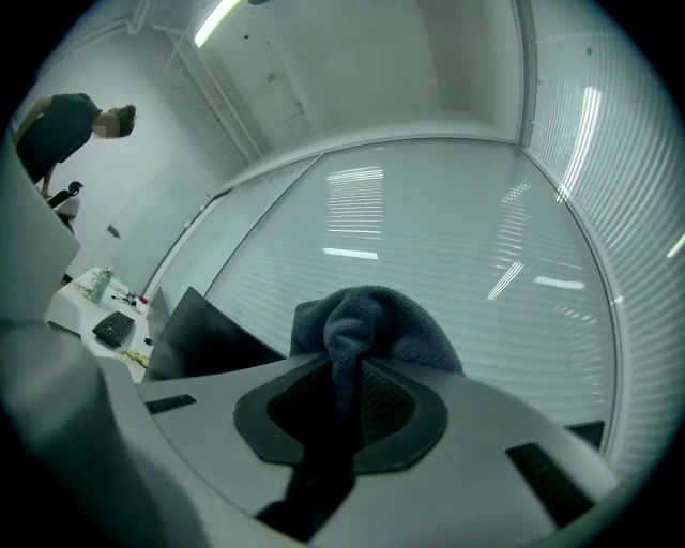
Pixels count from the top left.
Hey, which is nearer the camera, the spot at pixel <339, 348> or the spot at pixel <335, 150>?
[A] the spot at pixel <339, 348> [B] the spot at pixel <335, 150>
Answer: [A] the spot at pixel <339, 348>
The cloth located at <364, 322> and the spot at pixel <365, 122>: which one is nearer to the camera?
[A] the spot at pixel <365, 122> [B] the cloth located at <364, 322>
Answer: [B] the cloth located at <364, 322>
Kindly provide the distance between the cloth located at <364, 322> and the spot at pixel <335, 150>.
[A] 0.666 meters [B] 1.328 meters
Answer: [B] 1.328 meters
